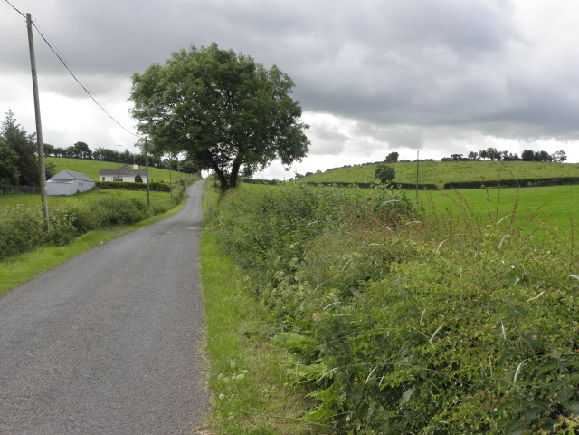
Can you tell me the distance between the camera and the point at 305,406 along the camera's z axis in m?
4.82

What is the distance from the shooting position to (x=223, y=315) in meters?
8.41

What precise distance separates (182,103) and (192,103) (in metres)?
0.74

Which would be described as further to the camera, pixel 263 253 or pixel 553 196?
pixel 553 196

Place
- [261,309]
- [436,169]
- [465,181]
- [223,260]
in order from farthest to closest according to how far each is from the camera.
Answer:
1. [436,169]
2. [465,181]
3. [223,260]
4. [261,309]

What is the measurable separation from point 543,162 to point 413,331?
2929 inches

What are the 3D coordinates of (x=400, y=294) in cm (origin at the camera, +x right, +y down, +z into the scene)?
(94, 65, 399)

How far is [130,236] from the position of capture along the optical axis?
2580 cm

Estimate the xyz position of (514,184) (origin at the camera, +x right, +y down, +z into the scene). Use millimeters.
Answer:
(20880, -3067, 43562)

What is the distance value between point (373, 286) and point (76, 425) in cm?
311

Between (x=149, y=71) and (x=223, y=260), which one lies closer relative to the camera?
(x=223, y=260)

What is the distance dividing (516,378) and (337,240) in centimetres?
405

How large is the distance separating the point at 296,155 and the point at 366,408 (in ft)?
124

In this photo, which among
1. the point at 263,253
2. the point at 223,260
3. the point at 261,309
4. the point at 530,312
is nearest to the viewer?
the point at 530,312

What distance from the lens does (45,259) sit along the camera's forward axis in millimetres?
15523

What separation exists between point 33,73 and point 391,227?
17626mm

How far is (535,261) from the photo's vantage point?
3.74m

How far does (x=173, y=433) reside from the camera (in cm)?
431

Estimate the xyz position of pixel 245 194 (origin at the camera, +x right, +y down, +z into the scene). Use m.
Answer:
(-1.98, -1.04, 21.19)

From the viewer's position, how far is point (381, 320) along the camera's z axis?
4.21 metres

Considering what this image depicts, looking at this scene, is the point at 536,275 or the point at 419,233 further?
the point at 419,233

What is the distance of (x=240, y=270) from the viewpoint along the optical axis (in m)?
12.6

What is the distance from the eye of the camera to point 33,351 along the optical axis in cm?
656
